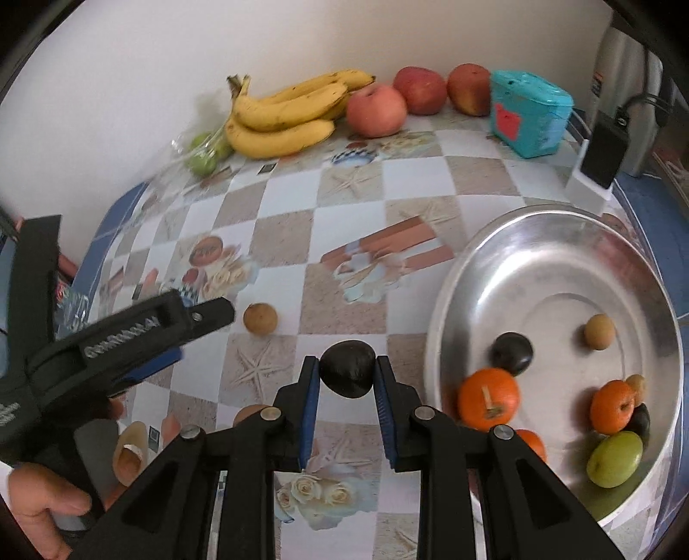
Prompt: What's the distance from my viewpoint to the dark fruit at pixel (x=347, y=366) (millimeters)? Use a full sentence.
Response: The z-distance from the camera to the dark fruit at pixel (x=347, y=366) is 112 millimeters.

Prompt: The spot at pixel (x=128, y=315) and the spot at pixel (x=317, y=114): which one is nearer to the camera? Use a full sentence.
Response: Of the spot at pixel (x=317, y=114) and the spot at pixel (x=128, y=315), the one nearer the lens is the spot at pixel (x=128, y=315).

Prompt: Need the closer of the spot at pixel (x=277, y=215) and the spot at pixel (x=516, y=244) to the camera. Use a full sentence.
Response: Between the spot at pixel (x=277, y=215) and the spot at pixel (x=516, y=244), the one closer to the camera is the spot at pixel (x=516, y=244).

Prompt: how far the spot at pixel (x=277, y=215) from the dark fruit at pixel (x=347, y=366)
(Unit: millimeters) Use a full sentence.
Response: The dark fruit at pixel (x=347, y=366) lies at a distance from the spot at pixel (x=277, y=215) of about 195 millimeters.

